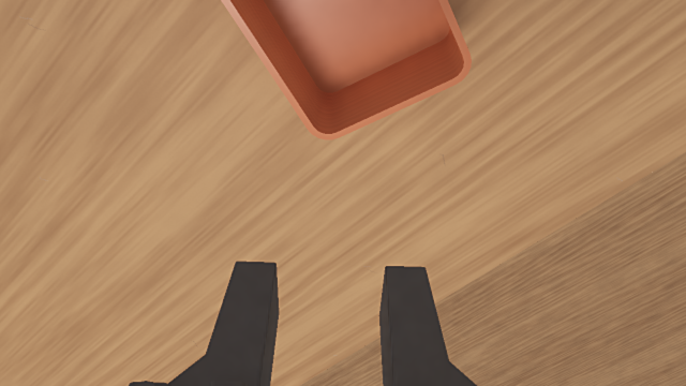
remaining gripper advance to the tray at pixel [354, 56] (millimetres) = 161
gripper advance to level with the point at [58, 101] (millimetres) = 162
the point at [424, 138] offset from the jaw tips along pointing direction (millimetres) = 164
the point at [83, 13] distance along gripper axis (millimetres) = 163
